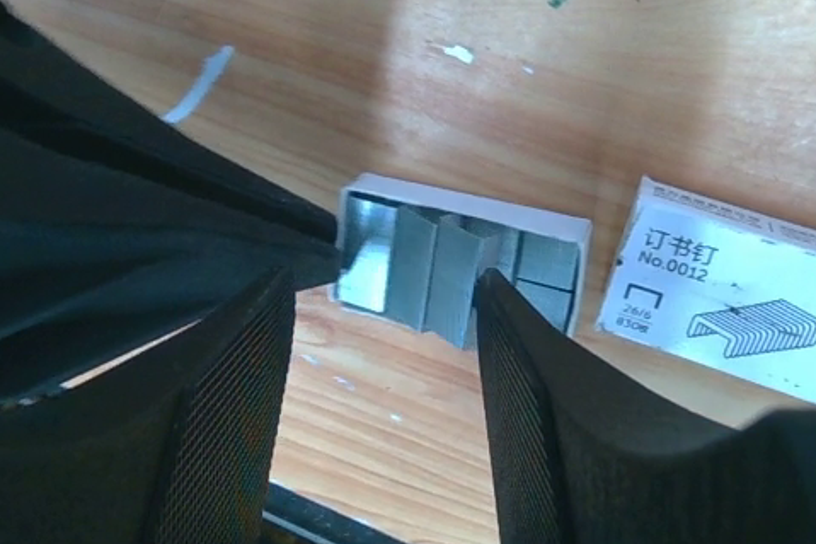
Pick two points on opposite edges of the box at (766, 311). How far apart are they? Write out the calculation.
True span ≈ 3.2 cm
Edge pixels: (744, 379), (795, 226)
Apparent span = √((795 - 744)² + (379 - 226)²) = 161 px
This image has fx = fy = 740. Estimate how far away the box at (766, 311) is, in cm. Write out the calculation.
Distance = focal length · true span / apparent span = 740 · 3.2 / 161 = 14.7 cm
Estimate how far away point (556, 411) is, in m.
0.078
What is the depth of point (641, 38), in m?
0.149
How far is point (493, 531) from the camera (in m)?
0.196
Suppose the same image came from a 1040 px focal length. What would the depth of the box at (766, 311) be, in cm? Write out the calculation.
Distance = focal length · true span / apparent span = 1040 · 3.2 / 161 = 20.7 cm
